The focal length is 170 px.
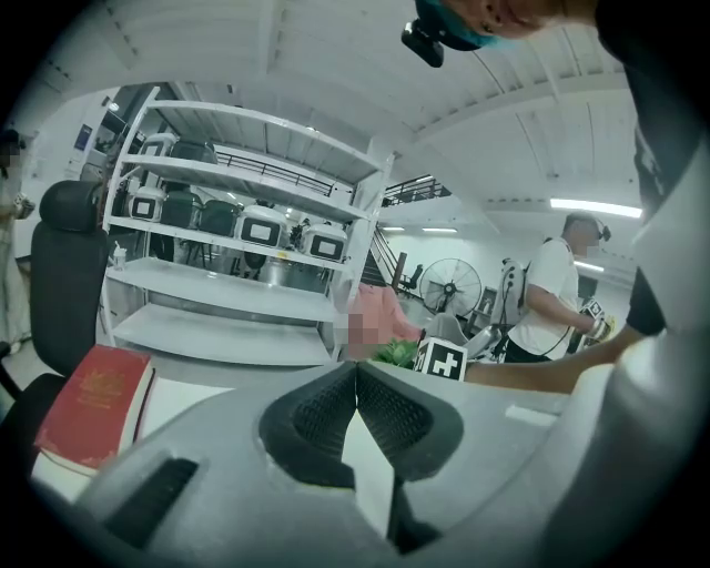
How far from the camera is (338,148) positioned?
100.0 centimetres

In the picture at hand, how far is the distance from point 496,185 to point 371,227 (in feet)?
8.713

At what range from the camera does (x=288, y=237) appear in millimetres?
1110

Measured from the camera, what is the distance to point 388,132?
1633 mm

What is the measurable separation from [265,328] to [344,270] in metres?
1.095

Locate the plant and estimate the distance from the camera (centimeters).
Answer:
(393,354), 39.3 centimeters

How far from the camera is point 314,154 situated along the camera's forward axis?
1.186 m

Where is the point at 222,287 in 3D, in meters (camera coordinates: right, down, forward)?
(-1.064, 0.058, 1.134)

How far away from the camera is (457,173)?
7.260ft

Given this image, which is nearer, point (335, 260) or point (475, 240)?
point (335, 260)

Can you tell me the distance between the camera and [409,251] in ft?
19.192

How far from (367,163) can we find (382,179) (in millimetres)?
168

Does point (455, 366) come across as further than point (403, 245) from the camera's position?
No

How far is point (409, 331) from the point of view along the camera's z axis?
162.6 centimetres

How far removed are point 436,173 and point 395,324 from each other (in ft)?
7.300

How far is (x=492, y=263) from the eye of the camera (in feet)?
11.615

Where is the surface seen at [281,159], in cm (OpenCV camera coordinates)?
(-70.7, -116.3, 131.4)

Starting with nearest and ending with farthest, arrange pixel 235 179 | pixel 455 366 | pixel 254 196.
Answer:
pixel 455 366
pixel 235 179
pixel 254 196
